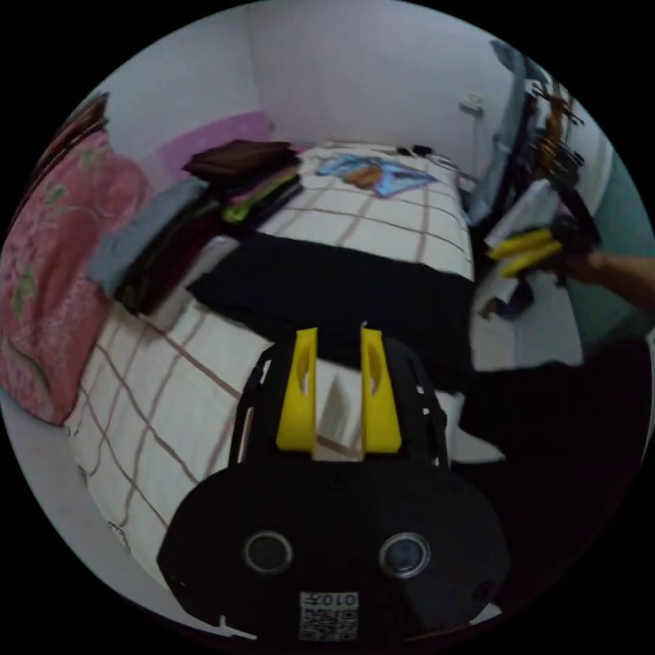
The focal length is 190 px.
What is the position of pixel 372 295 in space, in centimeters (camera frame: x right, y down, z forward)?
(8.7, -7.9, 38.1)

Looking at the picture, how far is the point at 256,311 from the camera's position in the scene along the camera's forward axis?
0.364 m

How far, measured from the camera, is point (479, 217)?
2.046 ft

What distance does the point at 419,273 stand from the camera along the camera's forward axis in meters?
0.417

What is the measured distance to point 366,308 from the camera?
0.364 meters

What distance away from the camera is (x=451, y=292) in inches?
15.11

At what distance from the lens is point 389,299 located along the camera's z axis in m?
0.379

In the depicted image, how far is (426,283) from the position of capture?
15.76 inches

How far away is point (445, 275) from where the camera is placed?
16.15 inches

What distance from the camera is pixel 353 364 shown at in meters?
0.344
